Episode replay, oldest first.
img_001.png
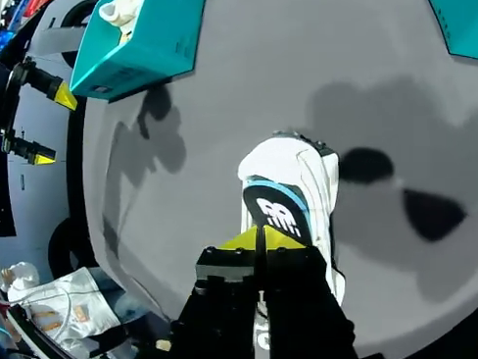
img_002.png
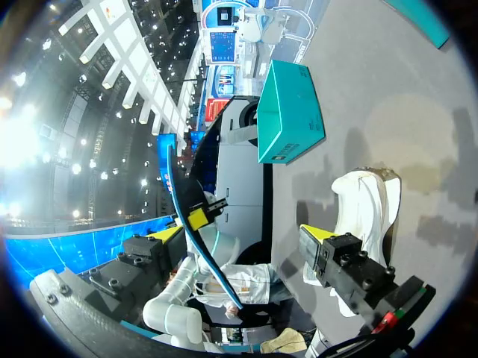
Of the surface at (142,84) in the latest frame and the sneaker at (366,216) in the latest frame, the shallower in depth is the sneaker at (366,216) in the latest frame.
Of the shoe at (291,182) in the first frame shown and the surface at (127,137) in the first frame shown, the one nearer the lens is the shoe at (291,182) in the first frame shown.
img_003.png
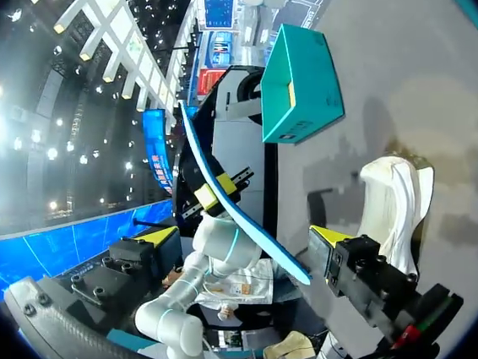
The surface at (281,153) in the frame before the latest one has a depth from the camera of 0.59 m.
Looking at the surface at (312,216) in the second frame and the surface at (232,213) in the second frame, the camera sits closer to the surface at (312,216) in the second frame.
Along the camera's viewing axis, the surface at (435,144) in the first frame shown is 0.16 m out.
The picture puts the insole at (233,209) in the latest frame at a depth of 0.17 m.
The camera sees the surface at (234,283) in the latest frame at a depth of 1.12 m.
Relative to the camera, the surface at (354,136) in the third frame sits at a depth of 0.34 m.
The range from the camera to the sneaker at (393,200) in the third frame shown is 0.17 m.
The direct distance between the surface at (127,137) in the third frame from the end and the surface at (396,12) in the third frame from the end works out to 0.58 m.
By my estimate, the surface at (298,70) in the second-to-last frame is 0.45 m from the camera.
